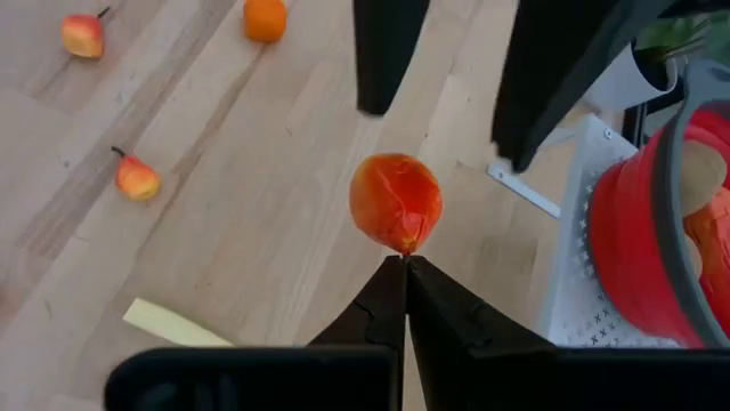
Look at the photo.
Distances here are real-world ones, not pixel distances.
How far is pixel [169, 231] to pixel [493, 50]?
Approximately 441 millimetres
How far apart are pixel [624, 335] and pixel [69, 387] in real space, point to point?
Approximately 405 millimetres
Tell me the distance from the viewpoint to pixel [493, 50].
Approximately 486 millimetres
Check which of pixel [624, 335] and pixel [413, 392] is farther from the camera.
Pixel [413, 392]
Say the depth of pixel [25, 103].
Approximately 273 millimetres
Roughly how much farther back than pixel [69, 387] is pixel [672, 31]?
Approximately 145 millimetres
